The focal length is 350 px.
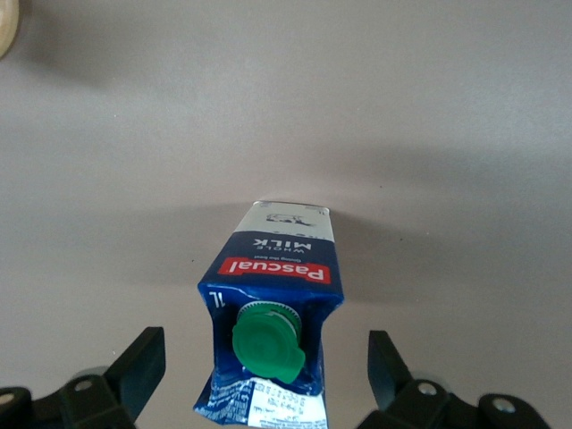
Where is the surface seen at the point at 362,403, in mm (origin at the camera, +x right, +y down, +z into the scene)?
(85, 215, 399)

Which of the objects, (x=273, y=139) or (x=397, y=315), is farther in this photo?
(x=397, y=315)

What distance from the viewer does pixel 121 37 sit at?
315mm

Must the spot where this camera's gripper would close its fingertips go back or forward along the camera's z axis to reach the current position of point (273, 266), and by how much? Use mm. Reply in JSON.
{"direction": "forward", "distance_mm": 19}

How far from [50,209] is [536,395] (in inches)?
22.32

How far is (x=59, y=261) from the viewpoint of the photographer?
374 millimetres

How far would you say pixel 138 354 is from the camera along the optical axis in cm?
12.5

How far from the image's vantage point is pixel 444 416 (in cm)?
9.6

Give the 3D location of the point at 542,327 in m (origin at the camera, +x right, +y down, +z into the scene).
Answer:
(0.268, 0.116, 0.364)

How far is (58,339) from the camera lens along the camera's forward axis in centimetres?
40.0

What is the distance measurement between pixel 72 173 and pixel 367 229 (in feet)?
1.00

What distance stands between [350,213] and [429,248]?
3.48 inches

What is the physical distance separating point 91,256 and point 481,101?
419 millimetres

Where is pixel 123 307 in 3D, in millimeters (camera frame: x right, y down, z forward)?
(-184, 100, 385)

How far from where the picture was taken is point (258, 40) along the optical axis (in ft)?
1.01

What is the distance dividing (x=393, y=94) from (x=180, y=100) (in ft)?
0.65

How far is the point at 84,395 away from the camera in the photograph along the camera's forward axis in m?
0.10

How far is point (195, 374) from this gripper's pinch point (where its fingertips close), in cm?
28.4

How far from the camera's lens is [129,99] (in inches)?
12.91

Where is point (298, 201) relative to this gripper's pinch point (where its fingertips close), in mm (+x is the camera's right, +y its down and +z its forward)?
(20, -79, 180)

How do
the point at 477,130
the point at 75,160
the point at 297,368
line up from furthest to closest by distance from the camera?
1. the point at 75,160
2. the point at 477,130
3. the point at 297,368

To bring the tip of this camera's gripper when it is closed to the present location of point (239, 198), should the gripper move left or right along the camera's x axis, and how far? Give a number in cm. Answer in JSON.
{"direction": "left", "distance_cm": 3.9}

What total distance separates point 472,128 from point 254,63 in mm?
209

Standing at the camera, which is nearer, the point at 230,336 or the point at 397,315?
the point at 230,336

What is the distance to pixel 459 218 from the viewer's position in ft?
1.11

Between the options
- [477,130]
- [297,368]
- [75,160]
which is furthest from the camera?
[75,160]

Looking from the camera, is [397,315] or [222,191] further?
[397,315]
